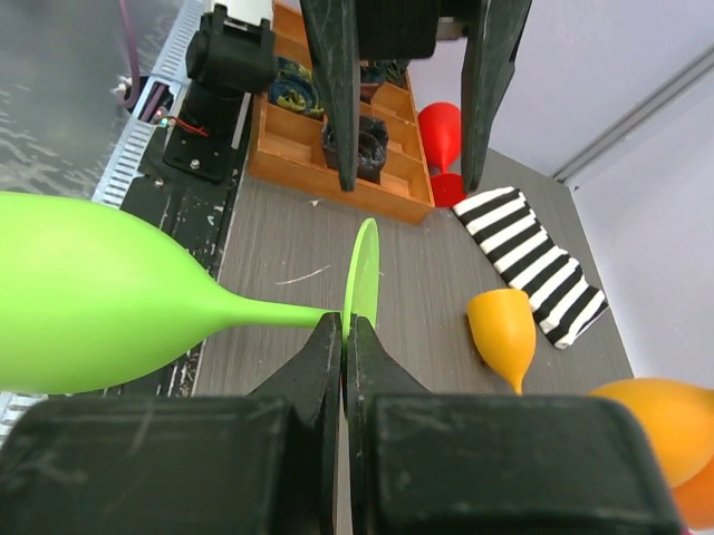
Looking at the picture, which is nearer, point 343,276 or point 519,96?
point 343,276

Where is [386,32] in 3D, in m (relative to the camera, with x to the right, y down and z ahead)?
(0.016, -0.111, 0.201)

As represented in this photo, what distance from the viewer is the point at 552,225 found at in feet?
2.829

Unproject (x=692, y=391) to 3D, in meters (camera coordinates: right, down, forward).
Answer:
(0.226, 0.079, 0.288)

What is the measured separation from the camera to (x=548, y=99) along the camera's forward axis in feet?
2.827

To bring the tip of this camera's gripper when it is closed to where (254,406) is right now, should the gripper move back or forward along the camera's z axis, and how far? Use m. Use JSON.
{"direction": "back", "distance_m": 0.114}

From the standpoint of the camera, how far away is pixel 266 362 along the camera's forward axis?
0.442m

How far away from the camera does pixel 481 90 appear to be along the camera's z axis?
0.528ft

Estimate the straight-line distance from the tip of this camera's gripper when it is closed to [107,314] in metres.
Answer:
0.079

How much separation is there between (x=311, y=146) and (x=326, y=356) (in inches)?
21.79

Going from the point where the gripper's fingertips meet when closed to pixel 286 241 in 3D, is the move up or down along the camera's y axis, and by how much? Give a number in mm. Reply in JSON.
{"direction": "up", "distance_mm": 55}

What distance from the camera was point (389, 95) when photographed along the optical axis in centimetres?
73.9

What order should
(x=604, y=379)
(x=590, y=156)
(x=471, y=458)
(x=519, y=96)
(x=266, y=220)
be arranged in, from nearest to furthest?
(x=471, y=458)
(x=266, y=220)
(x=604, y=379)
(x=519, y=96)
(x=590, y=156)

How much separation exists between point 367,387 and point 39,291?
0.388ft

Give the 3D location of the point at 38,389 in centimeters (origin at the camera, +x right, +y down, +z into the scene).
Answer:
(-11.2, 4.2, 15.6)

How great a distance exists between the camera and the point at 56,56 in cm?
50.1

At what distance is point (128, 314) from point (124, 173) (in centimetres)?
38.3

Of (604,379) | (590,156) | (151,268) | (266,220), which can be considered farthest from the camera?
(590,156)

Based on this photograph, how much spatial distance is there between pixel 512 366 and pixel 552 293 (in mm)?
245

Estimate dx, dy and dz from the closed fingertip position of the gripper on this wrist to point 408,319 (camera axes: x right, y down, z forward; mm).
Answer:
(76, 42, 412)

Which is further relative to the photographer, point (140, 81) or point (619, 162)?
point (619, 162)

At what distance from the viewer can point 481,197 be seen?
0.767m

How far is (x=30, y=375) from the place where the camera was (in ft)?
0.488

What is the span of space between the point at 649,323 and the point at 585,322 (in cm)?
14.2

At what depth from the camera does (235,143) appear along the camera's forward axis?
0.570 meters

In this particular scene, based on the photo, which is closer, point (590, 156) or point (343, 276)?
point (343, 276)

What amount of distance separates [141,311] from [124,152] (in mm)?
405
